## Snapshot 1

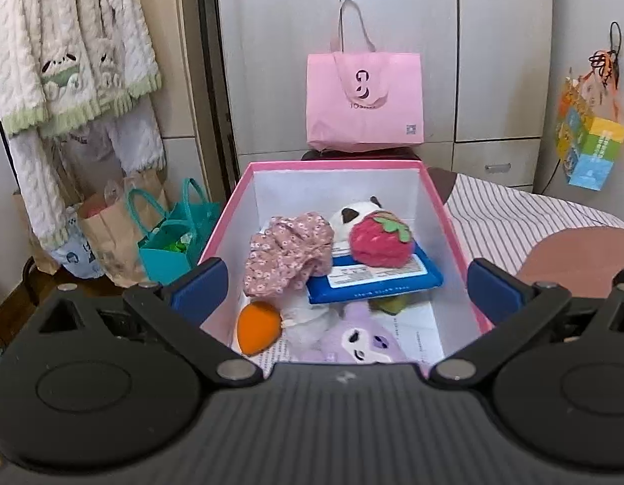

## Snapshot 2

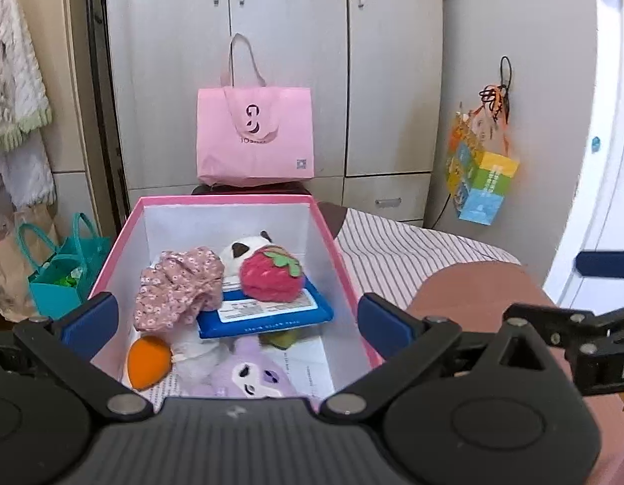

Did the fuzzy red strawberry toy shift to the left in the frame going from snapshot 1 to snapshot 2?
yes
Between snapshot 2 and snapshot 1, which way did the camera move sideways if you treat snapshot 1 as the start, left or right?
right
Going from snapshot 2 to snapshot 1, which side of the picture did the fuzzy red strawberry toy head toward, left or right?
right
